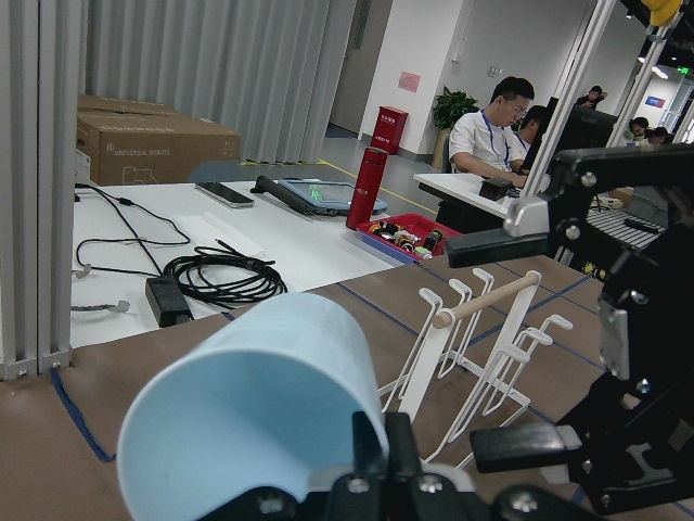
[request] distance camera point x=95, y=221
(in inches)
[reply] 40.8 inches
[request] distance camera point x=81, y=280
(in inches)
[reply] 32.6 inches
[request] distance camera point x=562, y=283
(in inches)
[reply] 46.9 inches
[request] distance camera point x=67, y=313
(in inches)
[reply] 19.8 inches
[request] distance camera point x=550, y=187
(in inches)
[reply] 7.0 inches
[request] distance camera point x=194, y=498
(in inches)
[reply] 6.9 inches
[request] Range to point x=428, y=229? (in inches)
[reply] 58.6 inches
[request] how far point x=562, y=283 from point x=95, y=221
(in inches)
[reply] 41.2 inches
